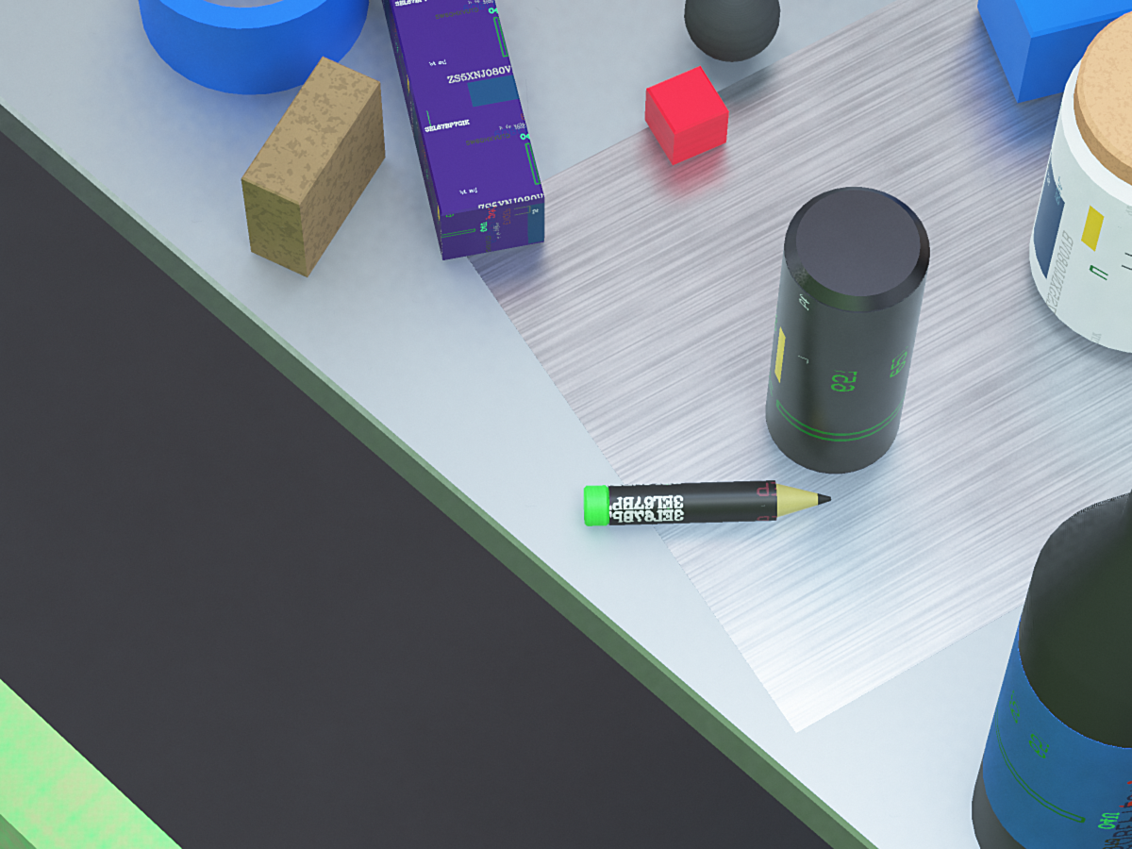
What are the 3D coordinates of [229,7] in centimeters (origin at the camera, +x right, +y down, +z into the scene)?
(-13.6, -16.9, 145.7)

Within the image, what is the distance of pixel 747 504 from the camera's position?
138.9 centimetres

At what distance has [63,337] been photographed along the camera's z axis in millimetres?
2469

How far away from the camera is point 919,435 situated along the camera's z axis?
4.658 ft

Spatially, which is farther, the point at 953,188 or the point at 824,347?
the point at 953,188

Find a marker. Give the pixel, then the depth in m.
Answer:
(693, 503), 1.388 m

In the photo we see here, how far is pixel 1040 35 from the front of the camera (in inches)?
57.14

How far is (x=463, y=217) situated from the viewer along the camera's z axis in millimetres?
1430

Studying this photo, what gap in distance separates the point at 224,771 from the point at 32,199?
0.458 m

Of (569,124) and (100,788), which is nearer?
(100,788)

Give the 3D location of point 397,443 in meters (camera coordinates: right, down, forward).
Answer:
(-0.066, 0.008, 1.419)

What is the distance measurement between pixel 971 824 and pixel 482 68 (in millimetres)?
365

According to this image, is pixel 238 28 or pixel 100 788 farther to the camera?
pixel 238 28

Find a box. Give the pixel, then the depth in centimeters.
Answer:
[314,166], 141.1 centimeters

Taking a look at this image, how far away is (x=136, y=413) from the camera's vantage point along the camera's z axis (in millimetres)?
2441

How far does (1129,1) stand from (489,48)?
260mm

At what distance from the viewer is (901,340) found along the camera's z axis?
132.8 cm

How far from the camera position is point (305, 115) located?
4.666 feet

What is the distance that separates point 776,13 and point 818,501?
0.217 m
